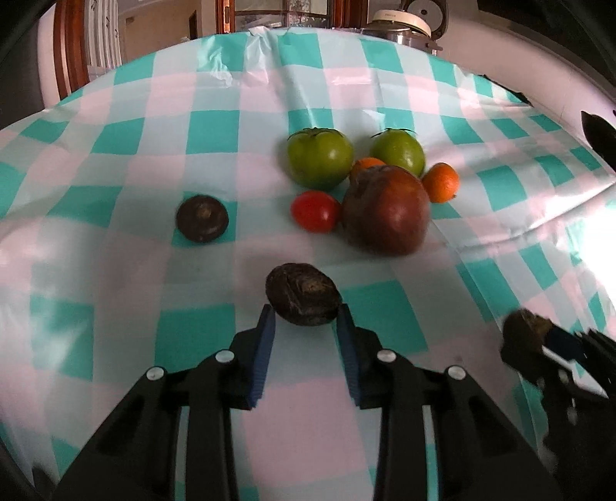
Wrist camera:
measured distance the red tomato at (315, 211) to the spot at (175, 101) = 21 cm
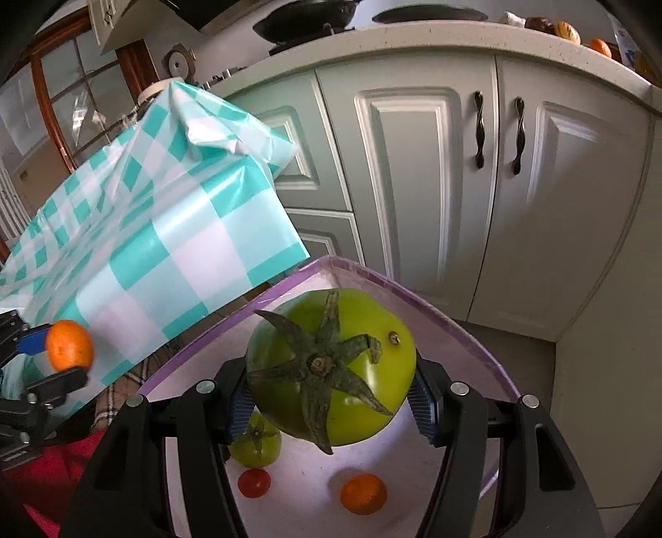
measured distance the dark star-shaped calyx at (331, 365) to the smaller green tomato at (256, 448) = 23 cm
